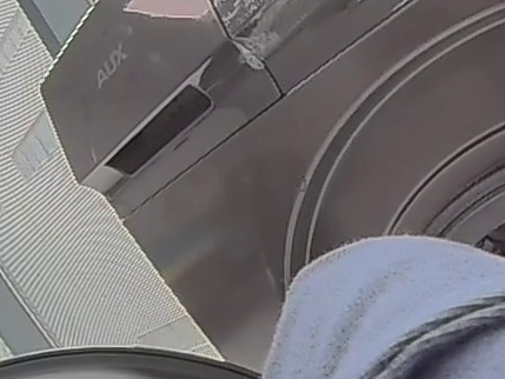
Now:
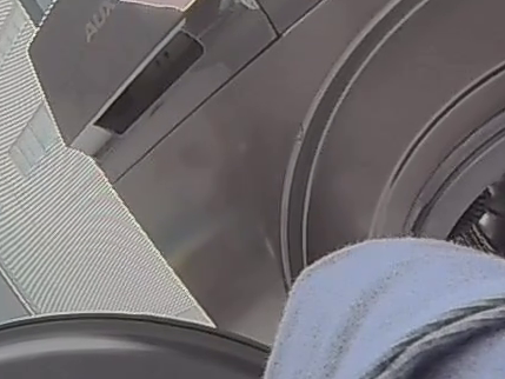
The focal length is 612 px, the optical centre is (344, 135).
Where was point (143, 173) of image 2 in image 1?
[151, 211]
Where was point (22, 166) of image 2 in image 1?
[25, 169]
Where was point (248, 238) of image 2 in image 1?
[253, 276]
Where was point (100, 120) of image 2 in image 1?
[111, 161]
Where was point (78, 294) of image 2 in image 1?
[81, 303]
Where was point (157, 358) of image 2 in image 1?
out of view
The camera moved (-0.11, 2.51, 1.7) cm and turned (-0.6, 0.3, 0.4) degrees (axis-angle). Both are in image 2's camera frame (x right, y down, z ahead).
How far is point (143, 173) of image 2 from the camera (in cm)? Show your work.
Match in image 1: (151, 211)
Lens distortion: too large to triangulate
Depth ≈ 39.7 cm
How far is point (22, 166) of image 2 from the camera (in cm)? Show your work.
Match in image 1: (25, 169)
Lens distortion: too large to triangulate
Depth ≈ 190.5 cm
